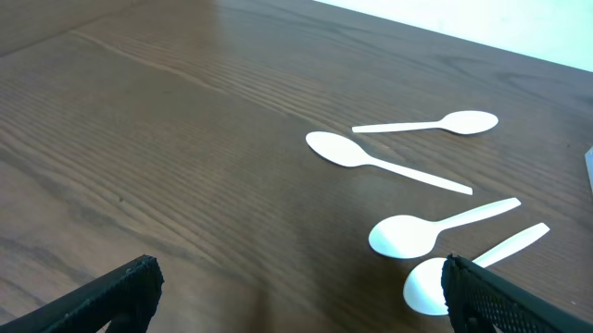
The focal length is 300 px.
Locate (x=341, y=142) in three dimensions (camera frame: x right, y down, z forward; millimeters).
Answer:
(44, -25, 309)

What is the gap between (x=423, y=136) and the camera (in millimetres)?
340

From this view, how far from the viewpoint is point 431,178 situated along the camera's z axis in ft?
0.978

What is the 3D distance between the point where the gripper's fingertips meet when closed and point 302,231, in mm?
156

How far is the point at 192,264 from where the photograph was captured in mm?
226

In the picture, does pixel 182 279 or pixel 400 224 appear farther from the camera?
pixel 400 224

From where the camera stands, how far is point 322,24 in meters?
0.521

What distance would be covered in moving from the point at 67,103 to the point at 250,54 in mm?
236

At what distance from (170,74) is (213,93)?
7.2 cm

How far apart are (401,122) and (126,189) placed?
0.975ft

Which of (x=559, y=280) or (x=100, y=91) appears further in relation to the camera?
(x=100, y=91)

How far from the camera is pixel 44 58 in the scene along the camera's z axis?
1.302 ft

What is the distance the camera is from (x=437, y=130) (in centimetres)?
34.8

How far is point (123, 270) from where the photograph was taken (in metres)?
0.080

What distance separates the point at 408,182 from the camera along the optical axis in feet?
0.960

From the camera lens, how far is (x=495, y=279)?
0.075 meters

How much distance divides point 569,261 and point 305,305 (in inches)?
8.79

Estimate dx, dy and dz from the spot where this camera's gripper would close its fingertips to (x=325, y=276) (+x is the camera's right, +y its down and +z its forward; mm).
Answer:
(21, 49, 131)

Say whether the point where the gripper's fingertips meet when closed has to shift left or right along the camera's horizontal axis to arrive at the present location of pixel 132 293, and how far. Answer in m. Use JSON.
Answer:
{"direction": "left", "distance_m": 0.044}

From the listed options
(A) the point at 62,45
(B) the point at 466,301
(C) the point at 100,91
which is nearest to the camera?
(B) the point at 466,301

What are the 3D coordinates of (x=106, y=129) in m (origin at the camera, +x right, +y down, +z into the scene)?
(-0.203, -0.040, 0.315)

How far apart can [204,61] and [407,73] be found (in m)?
0.287

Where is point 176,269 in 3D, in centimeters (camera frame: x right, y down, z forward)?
(-9.0, 7.6, 22.2)

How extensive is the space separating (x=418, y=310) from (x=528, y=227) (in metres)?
0.146

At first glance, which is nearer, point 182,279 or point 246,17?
point 182,279

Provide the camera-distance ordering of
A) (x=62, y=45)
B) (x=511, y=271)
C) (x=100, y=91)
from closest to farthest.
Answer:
(x=511, y=271)
(x=100, y=91)
(x=62, y=45)

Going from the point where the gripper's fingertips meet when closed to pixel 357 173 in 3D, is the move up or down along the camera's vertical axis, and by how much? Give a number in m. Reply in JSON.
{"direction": "up", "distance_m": 0.027}
